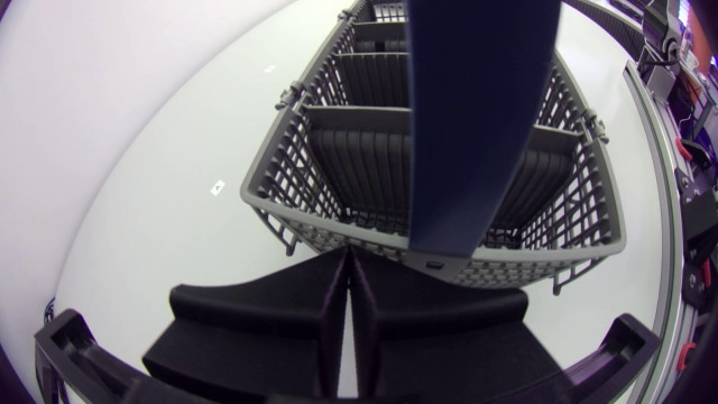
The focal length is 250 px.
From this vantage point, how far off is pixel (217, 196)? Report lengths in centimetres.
~39.1 centimetres
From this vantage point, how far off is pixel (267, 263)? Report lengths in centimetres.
~32.5 centimetres
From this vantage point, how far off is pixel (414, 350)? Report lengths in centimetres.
~3.6 centimetres
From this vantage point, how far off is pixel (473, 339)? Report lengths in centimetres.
~3.7 centimetres
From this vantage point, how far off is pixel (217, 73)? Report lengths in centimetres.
~59.4 centimetres
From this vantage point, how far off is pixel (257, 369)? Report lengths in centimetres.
~3.0 centimetres
